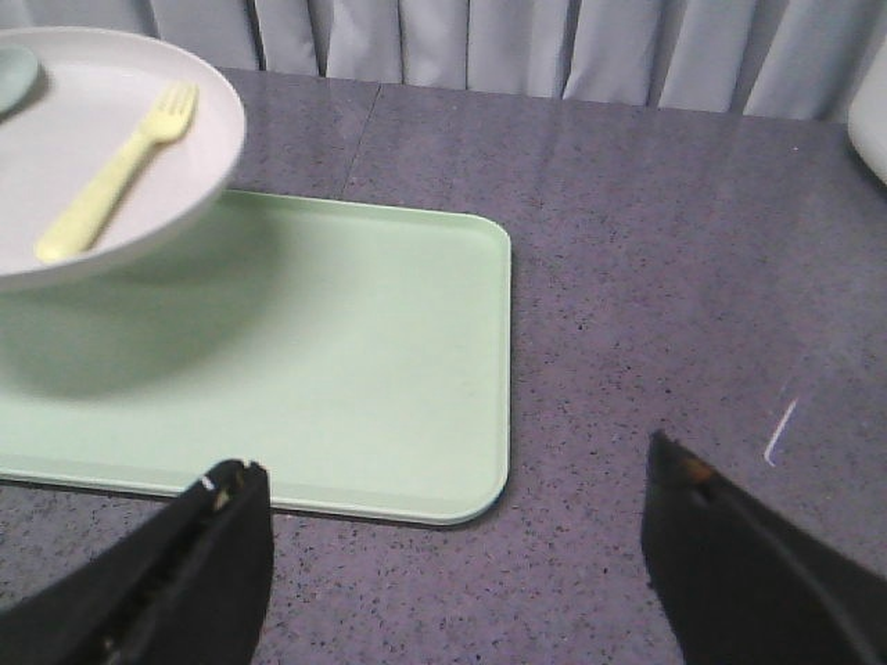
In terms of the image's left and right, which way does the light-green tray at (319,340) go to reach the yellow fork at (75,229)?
left
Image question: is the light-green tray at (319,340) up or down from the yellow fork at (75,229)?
down
